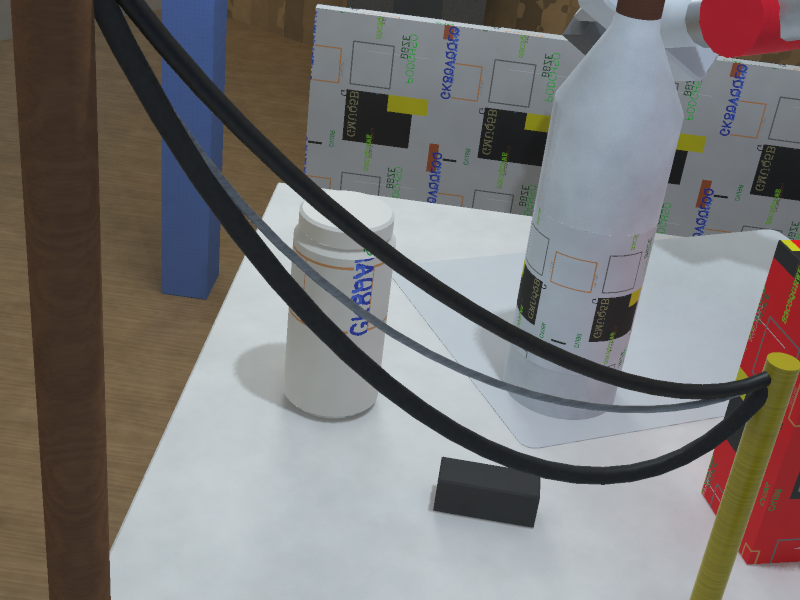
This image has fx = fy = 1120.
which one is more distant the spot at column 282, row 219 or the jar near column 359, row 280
It's the spot at column 282, row 219.
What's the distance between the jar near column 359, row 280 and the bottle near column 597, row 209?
That's roughly 0.167 m.
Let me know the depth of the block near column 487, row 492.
I'd estimate 0.717 m.
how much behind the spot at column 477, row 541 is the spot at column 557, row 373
The gap is 0.108 m.
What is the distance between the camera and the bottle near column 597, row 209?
Estimated at 0.753 m.
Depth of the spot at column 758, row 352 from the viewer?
The depth is 0.704 m.
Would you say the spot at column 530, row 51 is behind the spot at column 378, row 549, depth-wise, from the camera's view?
yes
